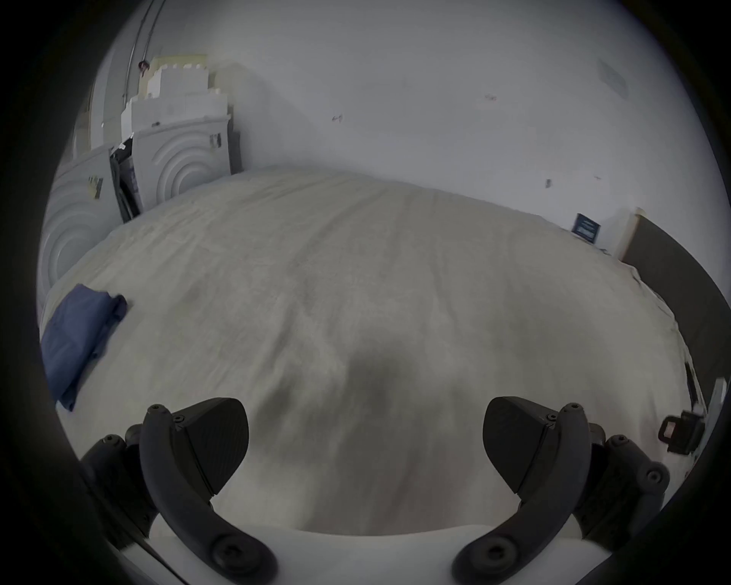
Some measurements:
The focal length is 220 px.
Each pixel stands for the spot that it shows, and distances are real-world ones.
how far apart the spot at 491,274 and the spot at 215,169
roughly 123.2 cm
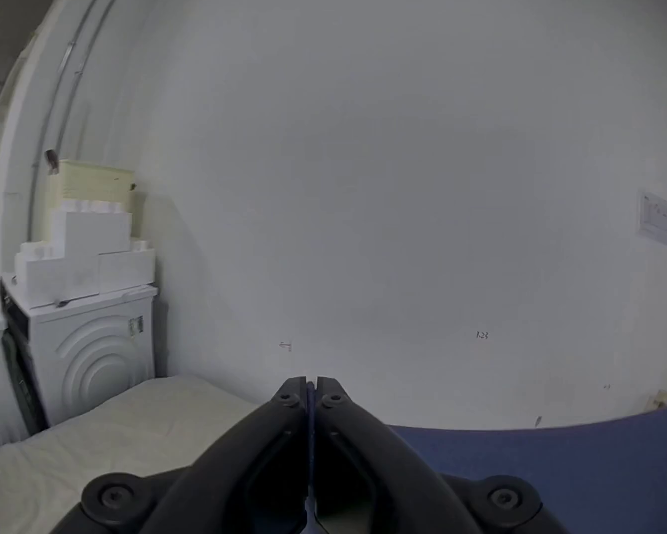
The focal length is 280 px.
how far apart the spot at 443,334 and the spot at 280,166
roughly 78.6 cm
